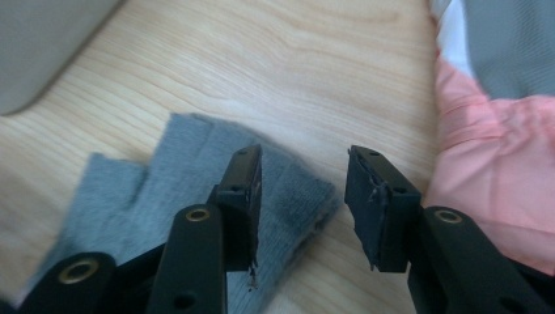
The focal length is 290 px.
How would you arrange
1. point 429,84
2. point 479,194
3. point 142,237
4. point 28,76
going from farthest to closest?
point 28,76
point 429,84
point 142,237
point 479,194

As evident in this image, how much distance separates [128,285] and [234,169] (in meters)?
0.039

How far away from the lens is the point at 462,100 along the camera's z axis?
11.9 cm

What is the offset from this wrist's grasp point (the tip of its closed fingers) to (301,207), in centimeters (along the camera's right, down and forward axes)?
(0.1, 1.4, 0.4)

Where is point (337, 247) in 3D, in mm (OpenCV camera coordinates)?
(28, 43, 133)

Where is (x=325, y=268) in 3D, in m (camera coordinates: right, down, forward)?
(0.022, 0.052, 0.131)

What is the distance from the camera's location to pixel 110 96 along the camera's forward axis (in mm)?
181

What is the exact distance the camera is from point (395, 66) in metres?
0.160

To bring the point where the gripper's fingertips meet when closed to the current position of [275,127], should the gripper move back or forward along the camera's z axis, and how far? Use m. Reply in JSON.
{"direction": "forward", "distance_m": 0.045}

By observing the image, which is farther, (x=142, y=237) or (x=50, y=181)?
(x=50, y=181)

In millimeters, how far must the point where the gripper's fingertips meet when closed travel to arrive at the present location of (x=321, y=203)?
18

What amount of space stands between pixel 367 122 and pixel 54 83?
0.205 m

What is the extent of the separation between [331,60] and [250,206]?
4.81 inches

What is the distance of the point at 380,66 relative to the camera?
16.2cm

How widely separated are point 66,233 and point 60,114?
8.5 cm

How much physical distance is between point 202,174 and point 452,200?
104 mm

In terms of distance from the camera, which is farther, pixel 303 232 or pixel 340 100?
pixel 340 100

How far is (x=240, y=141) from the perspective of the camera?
0.145m

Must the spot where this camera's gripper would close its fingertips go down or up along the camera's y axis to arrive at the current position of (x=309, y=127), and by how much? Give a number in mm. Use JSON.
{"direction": "up", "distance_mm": 22}

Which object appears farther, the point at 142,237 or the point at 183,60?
the point at 183,60

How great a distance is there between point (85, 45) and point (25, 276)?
0.150 meters

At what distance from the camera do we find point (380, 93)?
0.156 meters

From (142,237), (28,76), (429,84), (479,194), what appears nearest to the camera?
(479,194)

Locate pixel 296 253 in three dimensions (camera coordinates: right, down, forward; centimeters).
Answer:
(0.9, 4.4, 12.9)

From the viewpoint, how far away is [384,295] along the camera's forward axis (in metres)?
0.124

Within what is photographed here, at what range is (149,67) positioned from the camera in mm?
184

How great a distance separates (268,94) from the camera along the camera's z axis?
0.542ft
